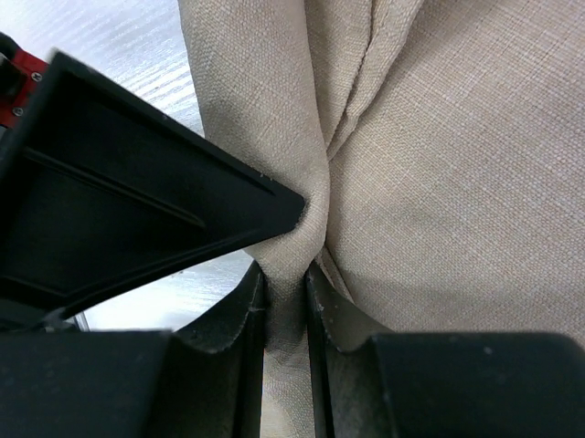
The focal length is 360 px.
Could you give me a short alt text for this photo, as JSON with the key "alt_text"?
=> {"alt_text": "Close-up of a black robotic gripper at a piece of beige woven fabric on a pale surface"}
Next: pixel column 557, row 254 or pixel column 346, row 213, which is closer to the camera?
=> pixel column 557, row 254
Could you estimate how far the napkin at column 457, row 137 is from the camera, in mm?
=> about 110 millimeters
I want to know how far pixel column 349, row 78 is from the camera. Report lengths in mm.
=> about 123 millimeters
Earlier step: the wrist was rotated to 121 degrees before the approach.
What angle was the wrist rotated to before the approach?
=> 121 degrees
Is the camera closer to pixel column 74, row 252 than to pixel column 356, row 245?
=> yes
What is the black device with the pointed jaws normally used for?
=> Gripping and picking up objects
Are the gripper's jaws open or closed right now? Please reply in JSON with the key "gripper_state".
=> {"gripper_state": "closed"}
